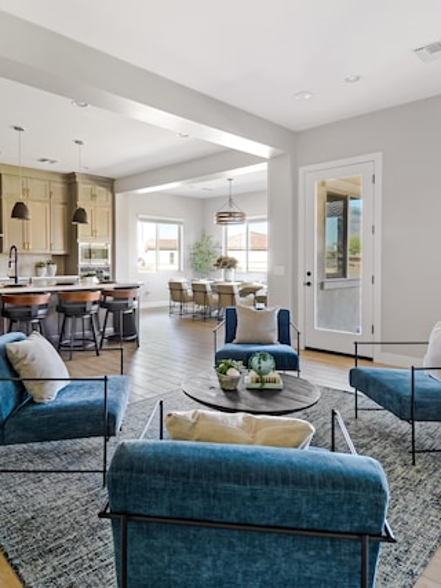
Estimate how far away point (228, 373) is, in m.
2.713
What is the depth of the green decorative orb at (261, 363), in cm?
278.3
